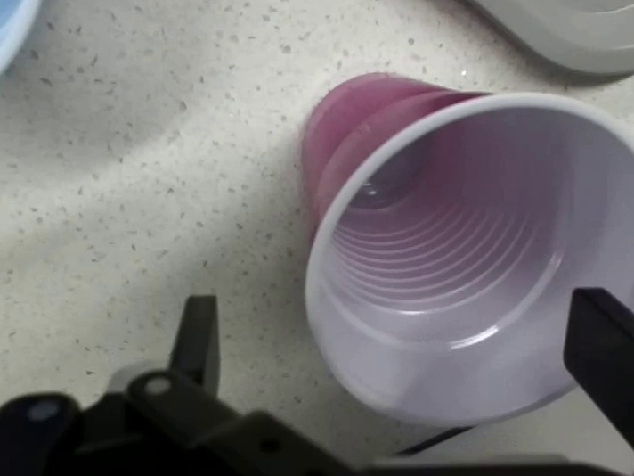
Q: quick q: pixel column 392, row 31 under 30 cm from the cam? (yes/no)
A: Yes
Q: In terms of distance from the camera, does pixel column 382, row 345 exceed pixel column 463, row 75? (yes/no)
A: No
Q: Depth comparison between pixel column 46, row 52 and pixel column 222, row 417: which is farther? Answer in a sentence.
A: Pixel column 46, row 52 is farther.
